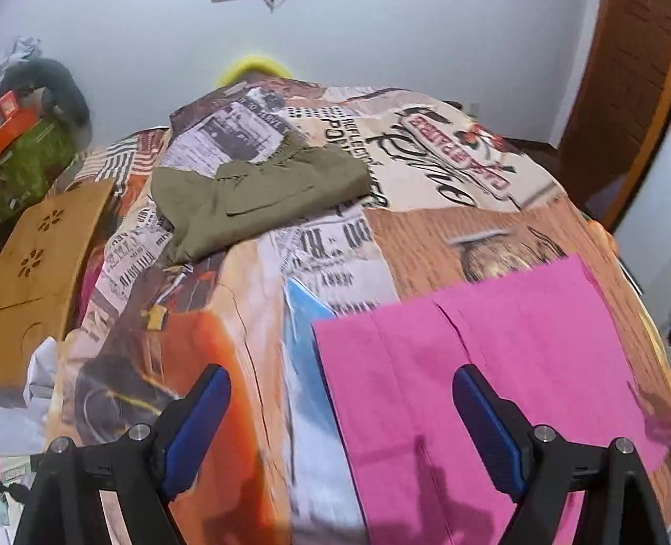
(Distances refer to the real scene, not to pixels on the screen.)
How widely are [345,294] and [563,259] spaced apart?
0.924ft

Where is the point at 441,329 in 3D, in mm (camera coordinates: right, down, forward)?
(75, 40, 213)

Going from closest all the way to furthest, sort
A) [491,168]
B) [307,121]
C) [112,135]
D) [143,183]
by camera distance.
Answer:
[491,168] < [307,121] < [143,183] < [112,135]

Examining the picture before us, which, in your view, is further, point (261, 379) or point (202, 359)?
point (202, 359)

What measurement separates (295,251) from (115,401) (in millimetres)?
254

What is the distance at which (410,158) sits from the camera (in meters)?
0.549

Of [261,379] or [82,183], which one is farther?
[82,183]

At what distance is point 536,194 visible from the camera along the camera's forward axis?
0.466 m

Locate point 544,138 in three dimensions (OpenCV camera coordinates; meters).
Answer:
(1.612, -1.060, 1.874)

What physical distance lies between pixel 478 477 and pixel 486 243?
1.008 feet

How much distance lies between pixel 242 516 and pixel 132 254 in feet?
1.071

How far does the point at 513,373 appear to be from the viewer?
208 mm

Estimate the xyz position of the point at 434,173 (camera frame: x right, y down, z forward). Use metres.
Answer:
(0.159, -0.162, 0.472)

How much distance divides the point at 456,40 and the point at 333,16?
67.8 cm

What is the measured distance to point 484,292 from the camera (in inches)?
10.65

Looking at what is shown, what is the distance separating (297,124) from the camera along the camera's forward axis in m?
0.584

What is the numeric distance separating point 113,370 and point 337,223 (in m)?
0.310

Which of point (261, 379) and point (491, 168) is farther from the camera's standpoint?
point (491, 168)

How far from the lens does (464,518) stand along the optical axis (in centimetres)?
12.3

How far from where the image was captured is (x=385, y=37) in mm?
1207

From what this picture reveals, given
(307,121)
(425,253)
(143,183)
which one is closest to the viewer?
(425,253)

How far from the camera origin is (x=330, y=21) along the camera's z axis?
110.5 centimetres

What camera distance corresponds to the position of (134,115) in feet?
3.798
